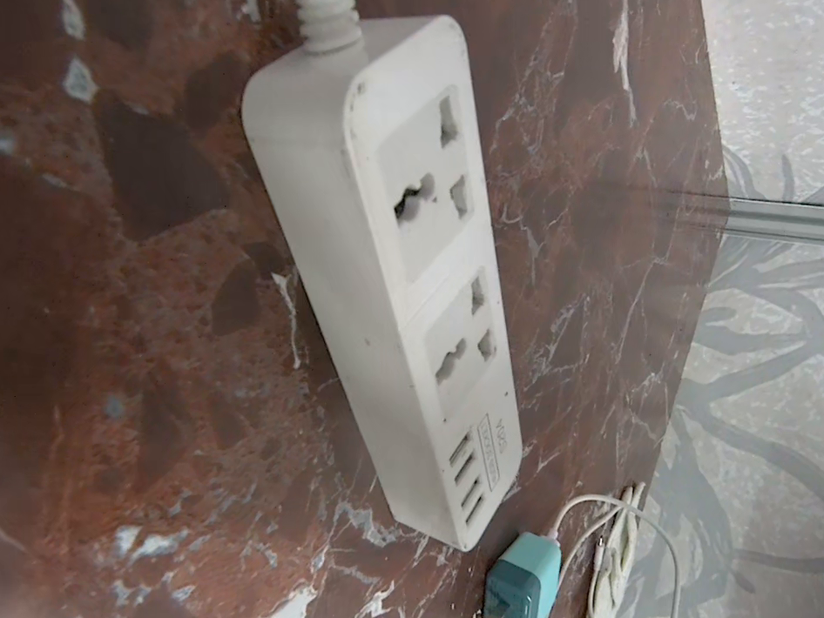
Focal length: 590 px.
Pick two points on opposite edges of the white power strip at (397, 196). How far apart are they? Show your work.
Actual span ≈ 5.8 cm
Endpoints: (276, 214), (485, 184)
Span in the image = sqrt((485 - 276)^2 + (214 - 184)^2) = 211 px
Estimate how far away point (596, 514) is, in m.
0.480
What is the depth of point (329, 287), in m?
0.153
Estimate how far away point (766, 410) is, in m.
0.693
